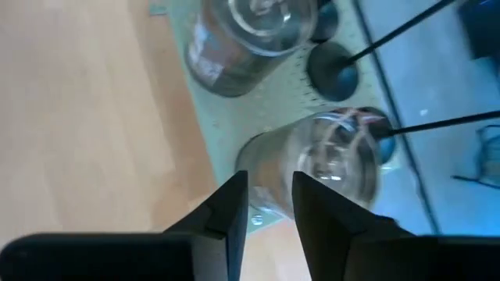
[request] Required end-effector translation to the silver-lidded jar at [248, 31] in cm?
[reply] 1.1 cm to the left, 6.3 cm up and 7.5 cm forward.
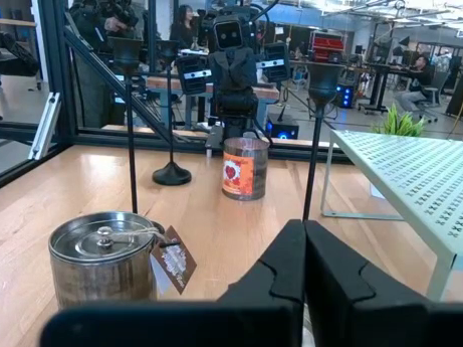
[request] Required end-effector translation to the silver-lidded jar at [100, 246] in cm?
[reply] 14.5 cm to the left, 8.1 cm down and 12.1 cm forward.
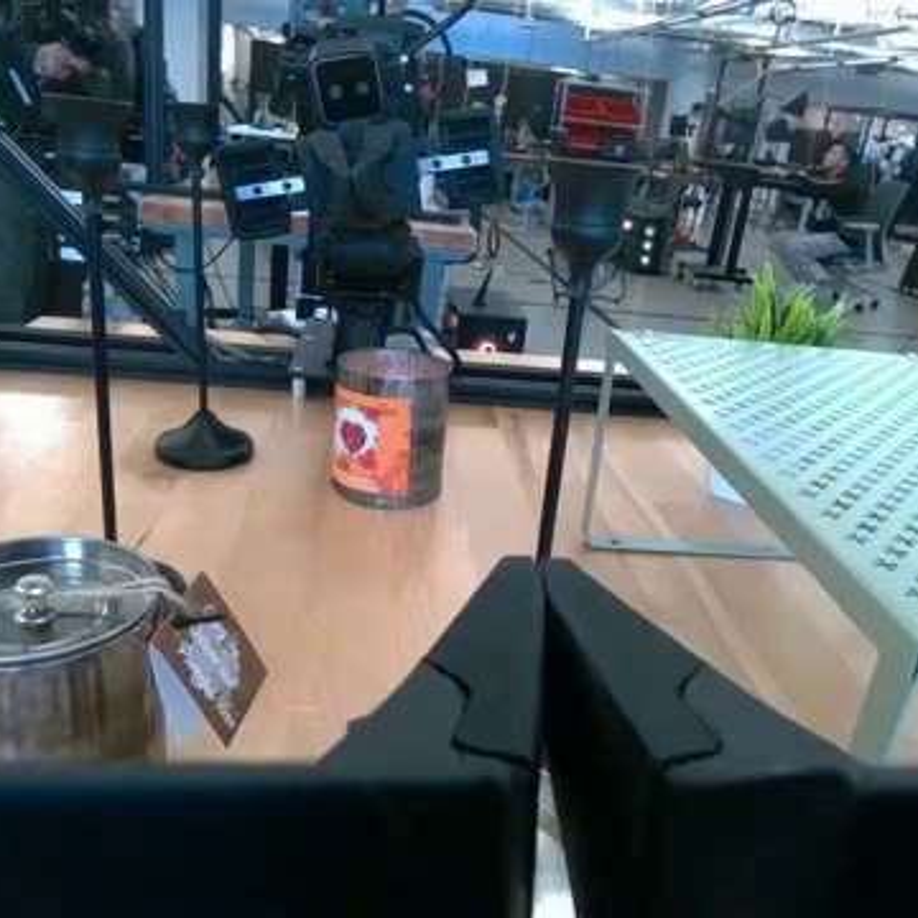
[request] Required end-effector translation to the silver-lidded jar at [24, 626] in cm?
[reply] 14.5 cm to the left, 8.1 cm down and 12.1 cm forward.
